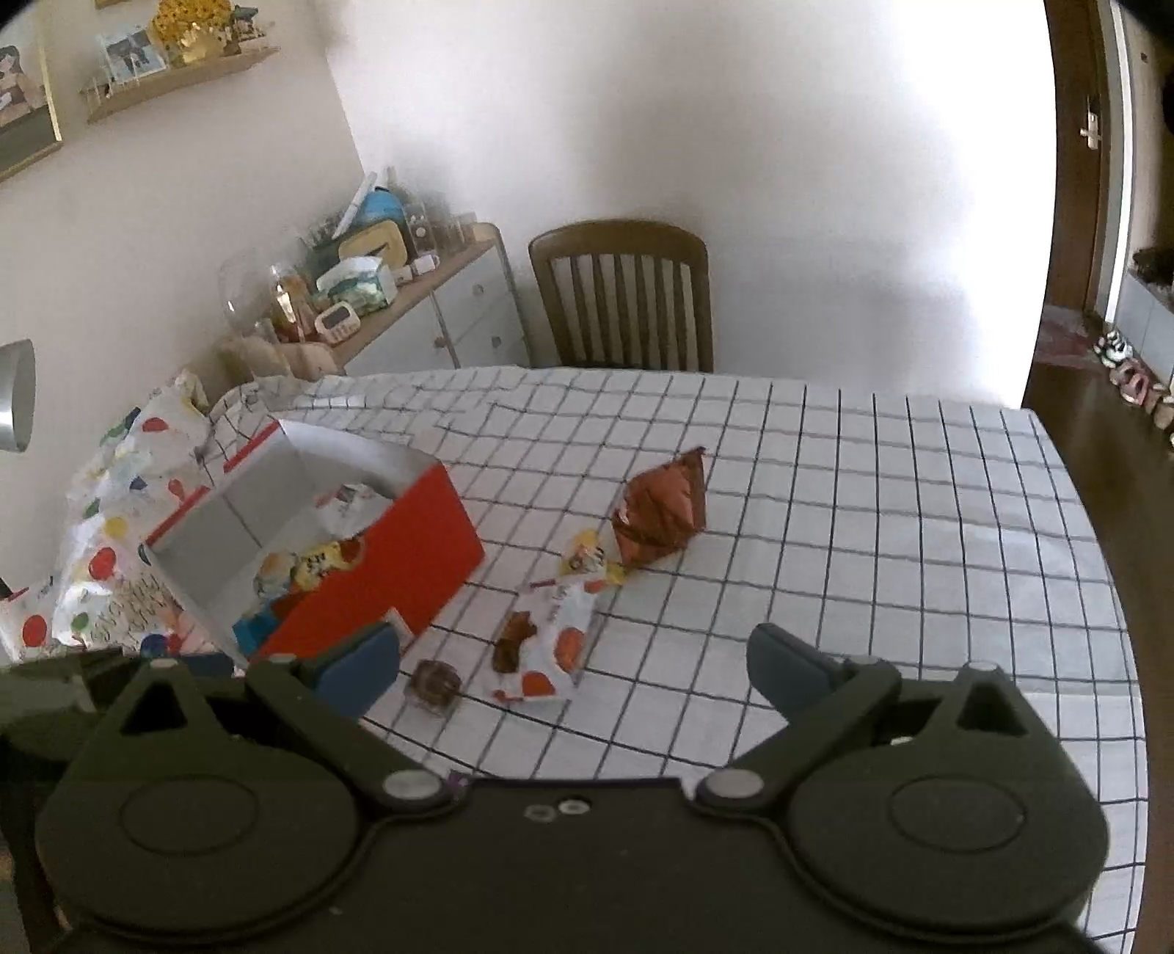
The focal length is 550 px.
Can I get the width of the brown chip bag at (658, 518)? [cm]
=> 7.3 centimeters
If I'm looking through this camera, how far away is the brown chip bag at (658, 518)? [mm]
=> 387 millimeters
